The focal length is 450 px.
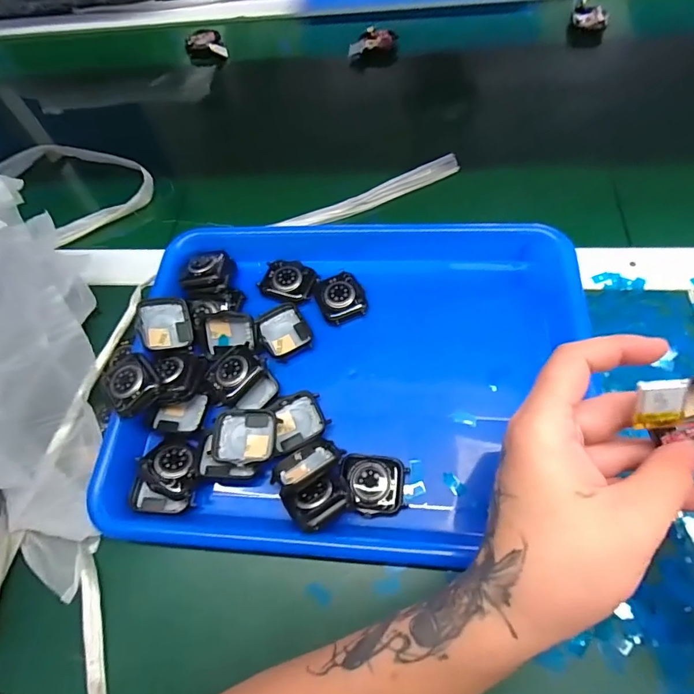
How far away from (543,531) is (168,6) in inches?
30.64

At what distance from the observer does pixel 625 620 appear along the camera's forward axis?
259 millimetres

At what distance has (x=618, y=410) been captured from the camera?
0.693 ft

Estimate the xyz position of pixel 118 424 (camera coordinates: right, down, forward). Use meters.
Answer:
(-0.160, 0.054, 0.316)

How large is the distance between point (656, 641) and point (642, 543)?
0.134m

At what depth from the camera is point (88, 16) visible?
0.630 m

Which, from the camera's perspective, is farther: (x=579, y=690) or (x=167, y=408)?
(x=167, y=408)

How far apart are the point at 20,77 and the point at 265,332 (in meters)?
0.696

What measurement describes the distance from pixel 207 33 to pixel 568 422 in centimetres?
63.1

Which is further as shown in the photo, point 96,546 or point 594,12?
point 594,12

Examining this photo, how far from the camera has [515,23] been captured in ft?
1.946

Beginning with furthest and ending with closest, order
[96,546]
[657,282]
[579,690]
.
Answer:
1. [657,282]
2. [96,546]
3. [579,690]

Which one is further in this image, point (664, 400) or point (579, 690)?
point (579, 690)

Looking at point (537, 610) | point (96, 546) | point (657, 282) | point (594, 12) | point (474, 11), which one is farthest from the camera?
point (474, 11)

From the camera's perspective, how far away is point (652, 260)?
14.25 inches

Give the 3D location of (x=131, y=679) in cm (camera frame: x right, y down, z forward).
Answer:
(-13.3, 20.5, 27.9)

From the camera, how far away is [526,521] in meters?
0.186

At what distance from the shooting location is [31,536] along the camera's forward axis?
30.8 centimetres

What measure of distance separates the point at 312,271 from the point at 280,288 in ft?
0.103

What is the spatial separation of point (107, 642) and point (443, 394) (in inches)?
10.66

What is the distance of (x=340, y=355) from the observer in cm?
34.6

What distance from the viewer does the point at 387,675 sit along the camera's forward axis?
0.190 meters

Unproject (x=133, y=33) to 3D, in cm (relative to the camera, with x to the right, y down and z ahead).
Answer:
(-29.4, -43.3, 62.2)
